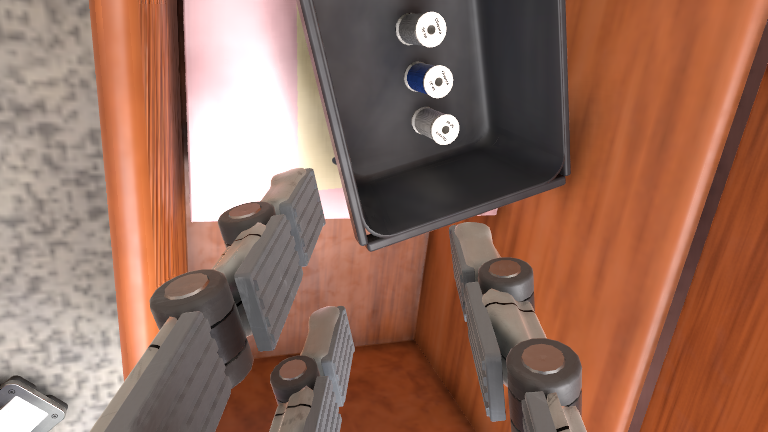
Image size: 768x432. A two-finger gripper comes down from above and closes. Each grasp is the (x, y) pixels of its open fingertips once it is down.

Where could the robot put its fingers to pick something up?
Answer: [[391, 48], [442, 7]]

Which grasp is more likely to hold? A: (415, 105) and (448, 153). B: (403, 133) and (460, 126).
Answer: B

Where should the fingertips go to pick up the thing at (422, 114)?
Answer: [[409, 138], [457, 116]]

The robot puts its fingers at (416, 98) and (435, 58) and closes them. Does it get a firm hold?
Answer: Yes

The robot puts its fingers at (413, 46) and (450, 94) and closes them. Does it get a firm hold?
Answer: No

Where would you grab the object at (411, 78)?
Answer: [[418, 103], [432, 51]]

